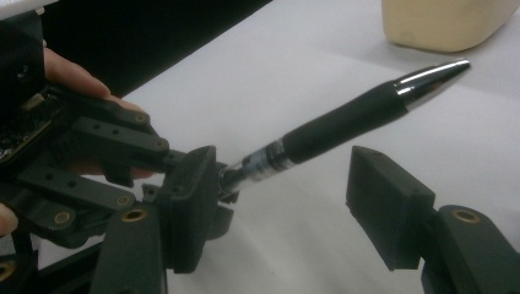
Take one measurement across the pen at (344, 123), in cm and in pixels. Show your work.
True span ~ 1.0 cm
Edge pixels: (337, 108), (352, 138)
Apparent span = sqrt((352 - 337)**2 + (138 - 108)**2) = 34 px
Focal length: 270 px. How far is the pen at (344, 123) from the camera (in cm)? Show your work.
Depth = focal length * true span / apparent span = 270 * 1.0 / 34 = 7.9 cm
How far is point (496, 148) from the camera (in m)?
0.154
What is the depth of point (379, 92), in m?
0.074
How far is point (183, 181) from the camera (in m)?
0.075
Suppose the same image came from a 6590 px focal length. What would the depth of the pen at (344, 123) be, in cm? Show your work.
Depth = focal length * true span / apparent span = 6590 * 1.0 / 34 = 193.8 cm
